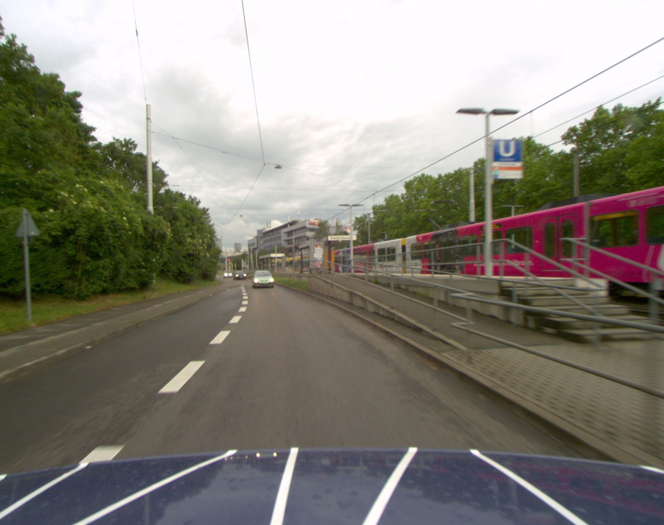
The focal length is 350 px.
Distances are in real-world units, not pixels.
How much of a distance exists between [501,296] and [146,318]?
1098 cm

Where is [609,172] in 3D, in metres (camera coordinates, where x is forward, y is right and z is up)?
(34.55, 24.36, 7.89)

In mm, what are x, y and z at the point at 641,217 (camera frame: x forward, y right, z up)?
(11642, 9132, 1323)

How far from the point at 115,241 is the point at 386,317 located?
11.5 metres

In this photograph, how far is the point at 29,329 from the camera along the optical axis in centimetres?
852

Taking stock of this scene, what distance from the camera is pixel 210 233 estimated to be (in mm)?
29751

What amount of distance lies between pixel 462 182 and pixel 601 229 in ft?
140

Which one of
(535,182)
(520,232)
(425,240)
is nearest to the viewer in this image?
(520,232)

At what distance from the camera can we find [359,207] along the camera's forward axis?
797 inches

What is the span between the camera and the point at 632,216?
554 inches

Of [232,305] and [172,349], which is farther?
[232,305]

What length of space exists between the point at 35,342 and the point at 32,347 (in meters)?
0.68

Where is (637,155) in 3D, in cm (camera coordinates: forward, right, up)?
(3152, 2426, 854)

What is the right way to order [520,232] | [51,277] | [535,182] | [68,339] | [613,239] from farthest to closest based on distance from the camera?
[535,182]
[520,232]
[613,239]
[51,277]
[68,339]

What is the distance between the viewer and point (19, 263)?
9.88 metres

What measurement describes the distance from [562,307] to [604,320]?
24.7 inches

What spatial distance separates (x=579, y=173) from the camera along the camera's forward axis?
36.7 m

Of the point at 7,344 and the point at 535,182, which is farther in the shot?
the point at 535,182

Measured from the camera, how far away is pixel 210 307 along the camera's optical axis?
52.5ft

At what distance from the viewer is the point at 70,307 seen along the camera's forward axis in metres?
11.9

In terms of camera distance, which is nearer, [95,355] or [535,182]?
[95,355]

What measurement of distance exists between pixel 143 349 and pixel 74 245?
304 inches

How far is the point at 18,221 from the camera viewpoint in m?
9.98
